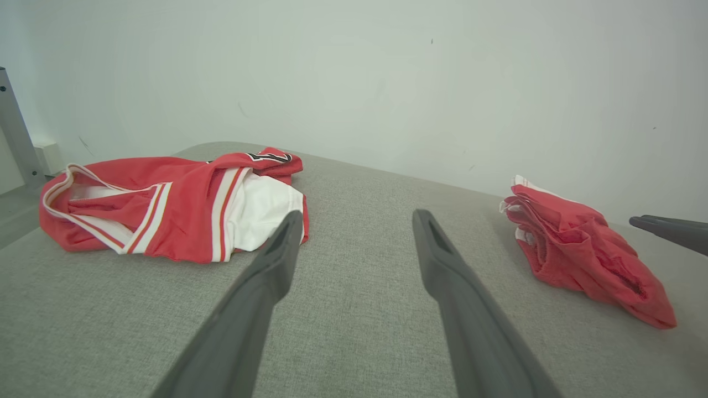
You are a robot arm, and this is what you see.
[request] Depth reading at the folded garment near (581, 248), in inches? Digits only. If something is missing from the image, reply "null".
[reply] 10.4
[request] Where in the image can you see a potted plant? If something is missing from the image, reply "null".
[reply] null
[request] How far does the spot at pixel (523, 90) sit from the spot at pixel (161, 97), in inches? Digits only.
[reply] 33.3
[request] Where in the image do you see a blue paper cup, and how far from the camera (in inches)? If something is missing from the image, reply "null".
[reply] null
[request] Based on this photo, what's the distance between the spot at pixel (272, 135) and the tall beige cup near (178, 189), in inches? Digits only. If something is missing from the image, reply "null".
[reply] null
